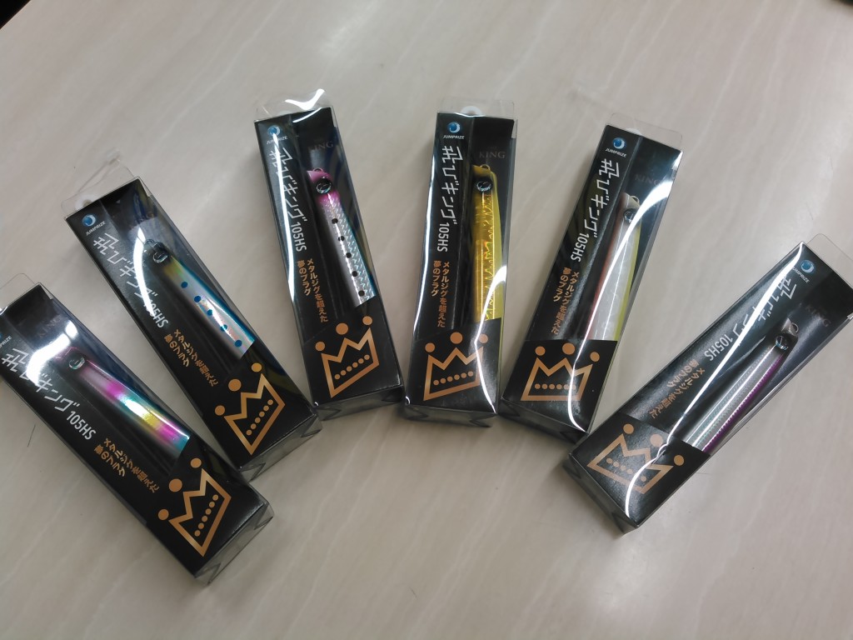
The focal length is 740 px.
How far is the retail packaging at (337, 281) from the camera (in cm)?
39.1
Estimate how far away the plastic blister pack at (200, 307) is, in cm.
37.8
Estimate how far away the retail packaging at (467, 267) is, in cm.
39.0
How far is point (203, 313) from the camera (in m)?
0.364
